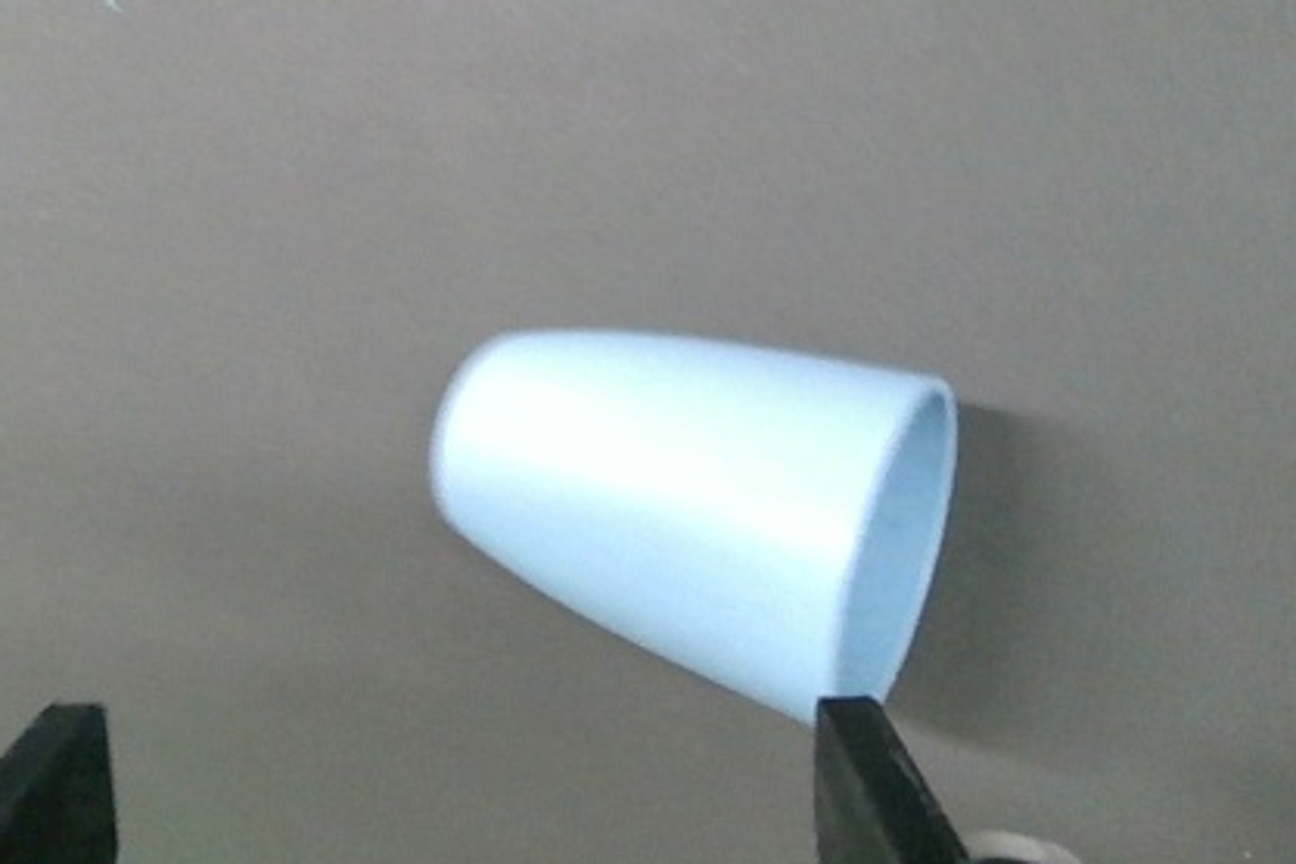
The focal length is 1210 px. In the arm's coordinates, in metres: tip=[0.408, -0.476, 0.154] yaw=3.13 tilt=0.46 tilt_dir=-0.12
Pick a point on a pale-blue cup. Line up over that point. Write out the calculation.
Pale-blue cup: pixel (731, 505)
Spot straight below the gripper: (685, 614)
Error right in the image: about 0.011 m
Error up in the image: about 0.023 m
Image right, in the arm's axes = (cos(yaw), sin(yaw)) = (cos(3.13), sin(3.13)) = (-1.000, 0.012)
Image up, in the arm's axes = (-sin(yaw), cos(yaw)) = (-0.012, -1.000)
Move = error right * image right + error up * image up = 0.011 * (-1.000, 0.012) + 0.023 * (-0.012, -1.000) = (-0.011, -0.023) m
New position = tip + move = (0.408, -0.476) + (-0.011, -0.023) = (0.397, -0.499) m
Distance to move = sqrt((-0.011)^2 + (-0.023)^2) = 0.025 m
Already lined up (within 0.02 m)? 0.025 >= 0.02, so no
